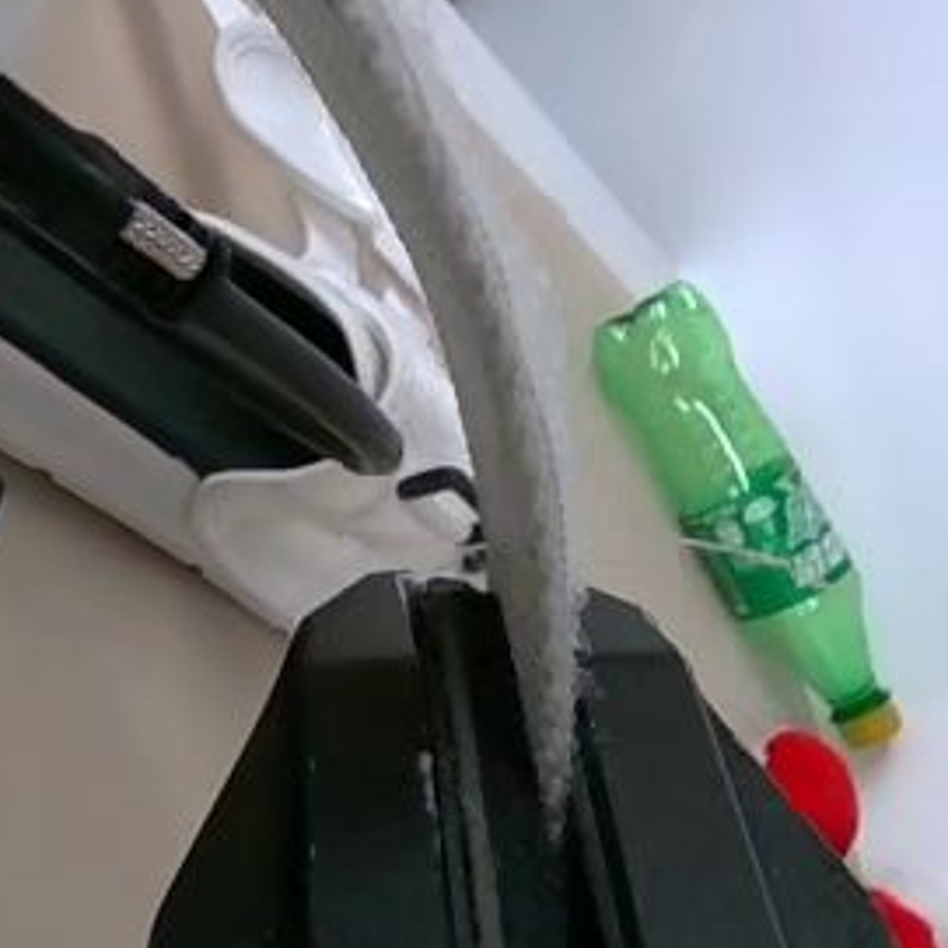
The small label at 774,554 measures 5.9 cm across.
